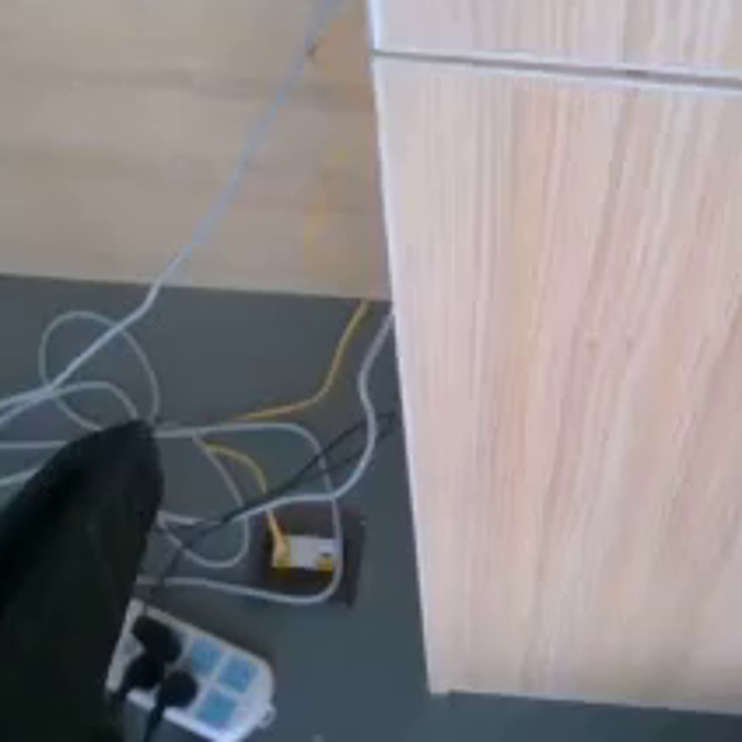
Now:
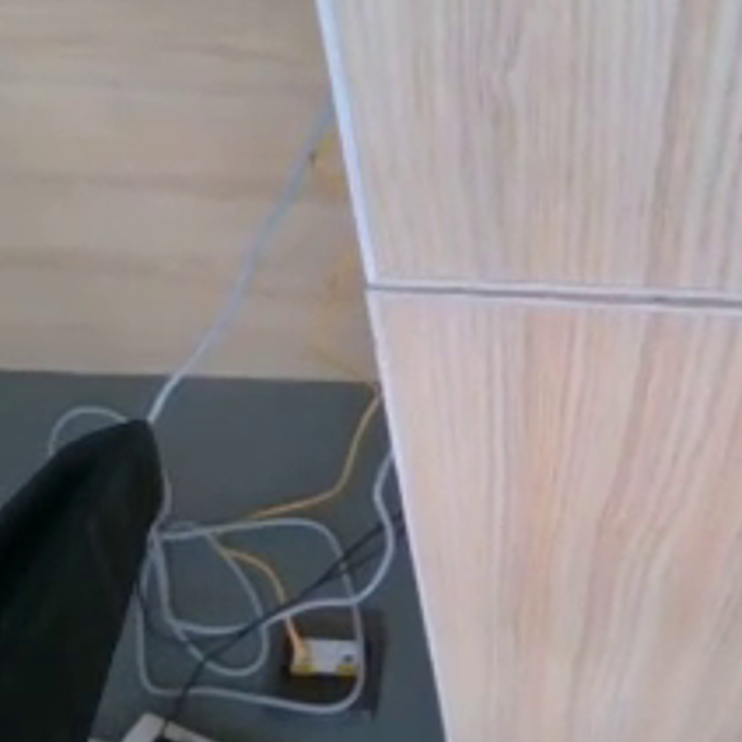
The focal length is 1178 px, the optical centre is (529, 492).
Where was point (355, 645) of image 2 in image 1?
[333, 542]
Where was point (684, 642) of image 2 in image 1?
[648, 481]
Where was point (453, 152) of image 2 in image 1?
out of view
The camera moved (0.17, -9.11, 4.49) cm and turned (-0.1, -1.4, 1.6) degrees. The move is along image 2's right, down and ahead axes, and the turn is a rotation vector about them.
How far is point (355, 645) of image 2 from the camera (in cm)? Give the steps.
Same point in image 1: (333, 542)
Lens distortion: small
With the camera's turn undone = (333, 542) rotated by (0.1, 1.4, -1.6) degrees = (364, 545)
Parallax in y = 545 − 645 = -100 px
Pixels from centre = 545 − 492 = 53 px
Depth = (focal length × move down − pixels from centre × move ahead) ÷ parallax = (1178 × (-9.11) − 53 × 4.49) ÷ (-100) = (-10731.58 − 237.97) ÷ (-100) = -10969.55 ÷ (-100) = 109.7 cm
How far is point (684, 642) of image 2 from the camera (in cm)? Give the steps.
Same point in image 1: (648, 481)
Lens distortion: small
With the camera's turn undone = (648, 481) rotated by (0.1, 1.4, -1.6) degrees = (677, 475)
Parallax in y = 475 − 642 = -167 px
Pixels from centre = 475 − 492 = -17 px
Depth = (focal length × move down − pixels from centre × move ahead) ÷ parallax = (1178 × (-9.11) − (-17) × 4.49) ÷ (-167) = (-10731.58 − (-76.33)) ÷ (-167) = -10655.25 ÷ (-167) = 63.8 cm
